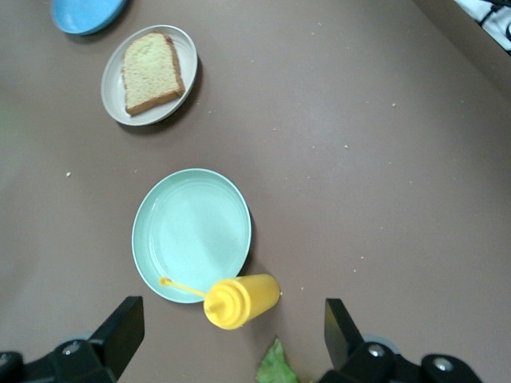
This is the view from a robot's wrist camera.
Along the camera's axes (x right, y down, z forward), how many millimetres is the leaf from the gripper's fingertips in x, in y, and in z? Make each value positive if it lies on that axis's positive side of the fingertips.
(32, 171, 234)
